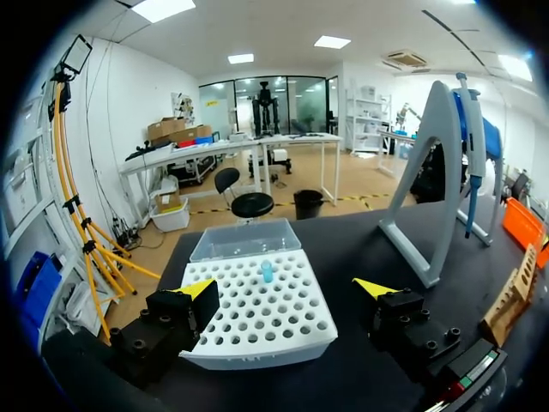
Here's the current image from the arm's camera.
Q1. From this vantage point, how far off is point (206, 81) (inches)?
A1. 160.0 in

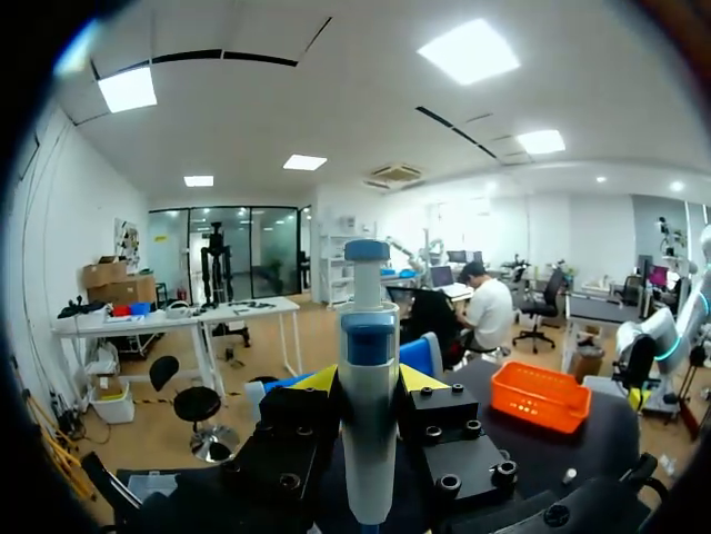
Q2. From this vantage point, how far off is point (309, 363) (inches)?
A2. 92.8 in

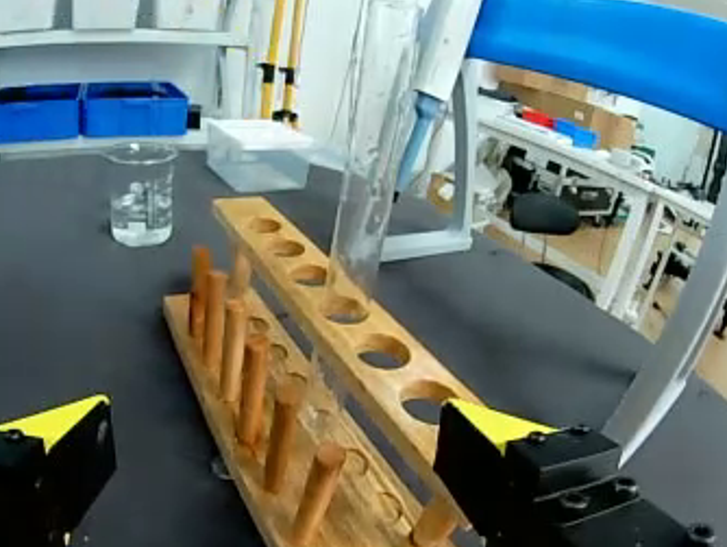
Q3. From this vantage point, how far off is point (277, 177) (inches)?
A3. 22.2 in

